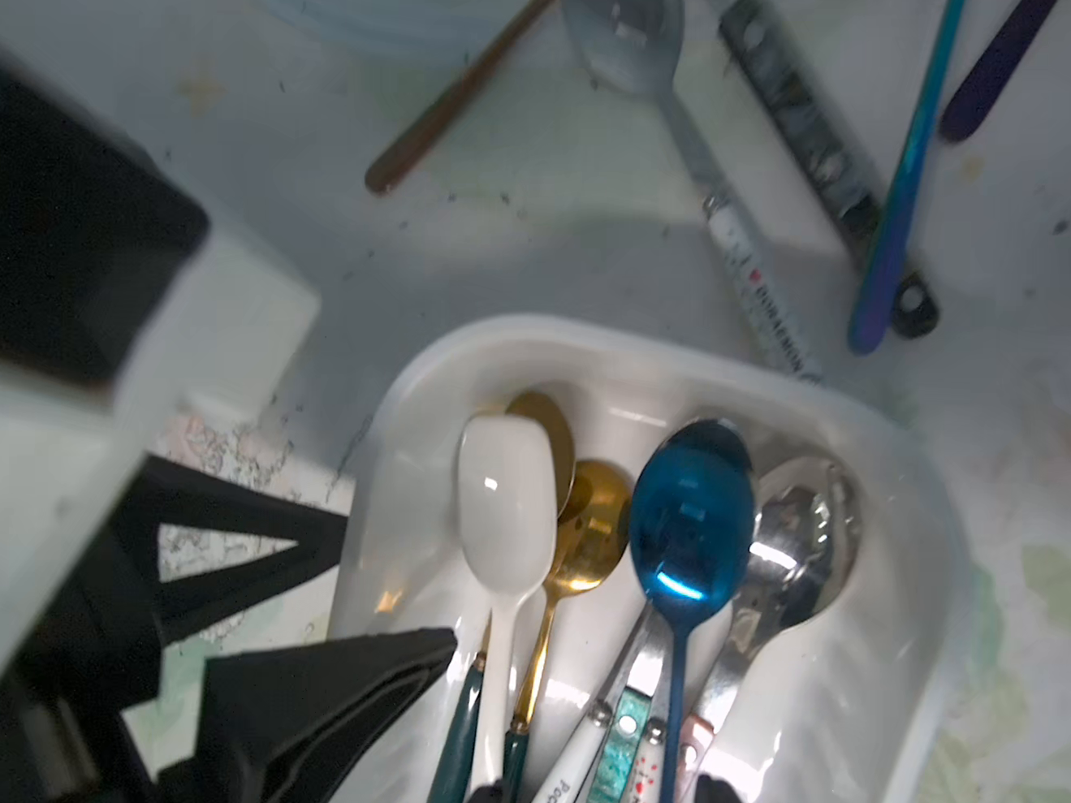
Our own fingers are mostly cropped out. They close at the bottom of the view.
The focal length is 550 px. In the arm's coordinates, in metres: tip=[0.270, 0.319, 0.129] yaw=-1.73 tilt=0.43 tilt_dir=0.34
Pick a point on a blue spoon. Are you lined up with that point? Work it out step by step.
Blue spoon: at (691, 504)
Spot straight below the gripper: (648, 601)
Offset right in the image ≈ 0.015 m
Offset up in the image ≈ 0.038 m
Image right, in the arm's axes = (cos(yaw), sin(yaw)) = (cos(-1.73), sin(-1.73)) = (-0.159, -0.987)
Image up, in the arm's axes = (-sin(yaw), cos(yaw)) = (0.987, -0.159)
Move = offset right × image right + offset up × image up = 0.015 × (-0.159, -0.987) + 0.038 × (0.987, -0.159) = (0.035, -0.021) m
Target = tip + move = (0.270, 0.319) + (0.035, -0.021) = (0.305, 0.298) m
Length of the move = √(0.035² + (-0.021)²) = 0.041 m
Lined up (within 0.02 m)? 0.041 ≥ 0.02, so no
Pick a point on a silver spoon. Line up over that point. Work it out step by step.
Silver spoon: at (806, 520)
Spot straight below the gripper: (648, 601)
Offset right in the image ≈ 0.052 m
Offset up in the image ≈ 0.033 m
Image right, in the arm's axes = (cos(yaw), sin(yaw)) = (cos(-1.73), sin(-1.73)) = (-0.159, -0.987)
Image up, in the arm's axes = (-sin(yaw), cos(yaw)) = (0.987, -0.159)
Move = offset right × image right + offset up × image up = 0.052 × (-0.159, -0.987) + 0.033 × (0.987, -0.159) = (0.024, -0.057) m
Target = tip + move = (0.270, 0.319) + (0.024, -0.057) = (0.294, 0.262) m
Length of the move = √(0.024² + (-0.057)²) = 0.062 m
Already lined up (within 0.02 m)? 0.062 ≥ 0.02, so no
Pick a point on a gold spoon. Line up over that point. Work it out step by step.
Gold spoon: at (595, 529)
Spot straight below the gripper: (648, 601)
Offset right in the image ≈ -0.018 m
Offset up in the image ≈ 0.026 m
Image right, in the arm's axes = (cos(yaw), sin(yaw)) = (cos(-1.73), sin(-1.73)) = (-0.159, -0.987)
Image up, in the arm's axes = (-sin(yaw), cos(yaw)) = (0.987, -0.159)
Move = offset right × image right + offset up × image up = -0.018 × (-0.159, -0.987) + 0.026 × (0.987, -0.159) = (0.029, 0.014) m
Target = tip + move = (0.270, 0.319) + (0.029, 0.014) = (0.299, 0.333) m
Length of the move = √(0.029² + 0.014²) = 0.032 m
Already lined up (within 0.02 m)? 0.032 ≥ 0.02, so no
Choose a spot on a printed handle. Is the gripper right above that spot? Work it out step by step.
Printed handle: at (623, 30)
Spot straight below the gripper: (648, 601)
Offset right in the image ≈ -0.013 m
Offset up in the image ≈ 0.191 m
Image right, in the arm's axes = (cos(yaw), sin(yaw)) = (cos(-1.73), sin(-1.73)) = (-0.159, -0.987)
Image up, in the arm's axes = (-sin(yaw), cos(yaw)) = (0.987, -0.159)
Move = offset right × image right + offset up × image up = -0.013 × (-0.159, -0.987) + 0.191 × (0.987, -0.159) = (0.191, -0.018) m
Target = tip + move = (0.270, 0.319) + (0.191, -0.018) = (0.461, 0.301) m
Length of the move = √(0.191² + (-0.018)²) = 0.192 m
Lined up (within 0.02 m)? 0.192 ≥ 0.02, so no
